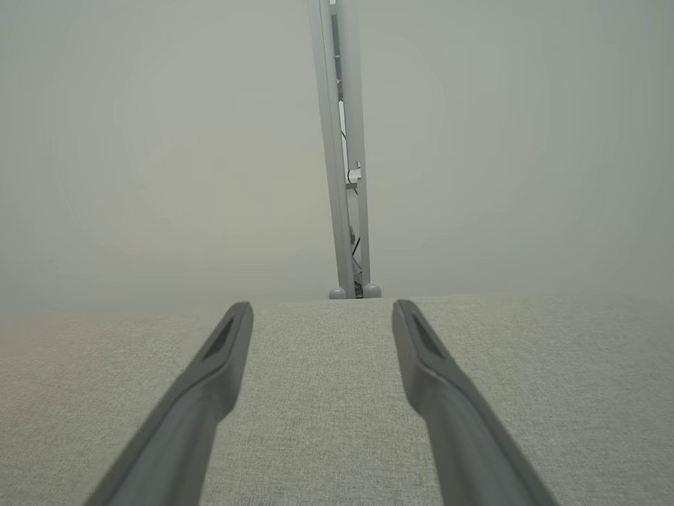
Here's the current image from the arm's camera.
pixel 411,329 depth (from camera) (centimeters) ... 9.2
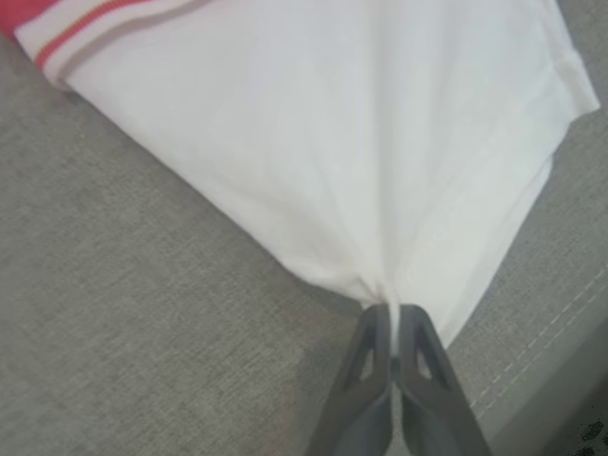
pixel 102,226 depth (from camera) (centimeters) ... 13.8
